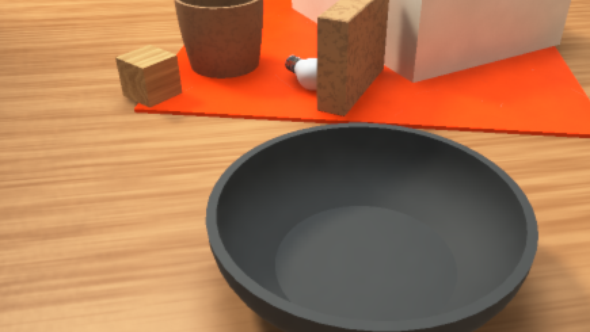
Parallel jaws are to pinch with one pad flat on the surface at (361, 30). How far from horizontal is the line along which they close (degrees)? 0
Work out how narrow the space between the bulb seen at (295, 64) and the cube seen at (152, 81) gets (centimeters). 7.5
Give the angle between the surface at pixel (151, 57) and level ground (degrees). 2
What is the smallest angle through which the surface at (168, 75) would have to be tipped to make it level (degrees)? 90
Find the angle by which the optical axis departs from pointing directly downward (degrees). 56
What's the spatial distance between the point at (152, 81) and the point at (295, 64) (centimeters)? 9.9
